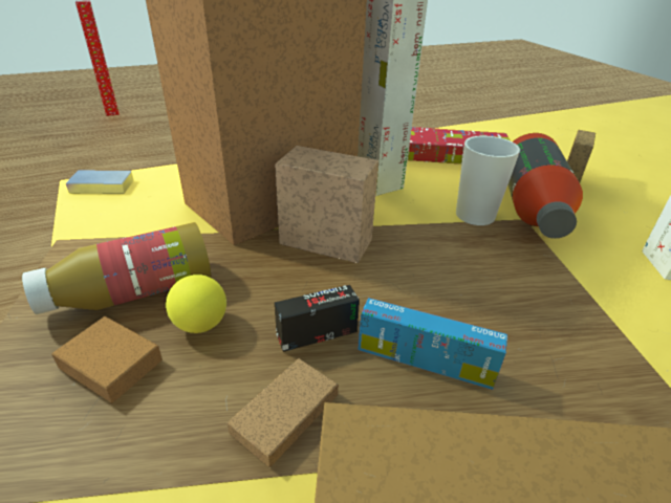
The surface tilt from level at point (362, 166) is 0°.
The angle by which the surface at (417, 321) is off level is 1°.
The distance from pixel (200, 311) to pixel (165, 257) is 58 millimeters.
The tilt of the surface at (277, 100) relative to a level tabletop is 90°.
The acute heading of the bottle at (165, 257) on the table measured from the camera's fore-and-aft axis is 61°.
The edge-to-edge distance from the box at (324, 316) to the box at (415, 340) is 6 millimeters.
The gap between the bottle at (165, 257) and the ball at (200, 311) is 13 millimeters.
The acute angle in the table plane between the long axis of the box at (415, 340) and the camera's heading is 71°.
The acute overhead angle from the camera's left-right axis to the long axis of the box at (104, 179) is 2°.
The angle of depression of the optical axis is 36°.
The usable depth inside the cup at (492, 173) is 71 millimeters.
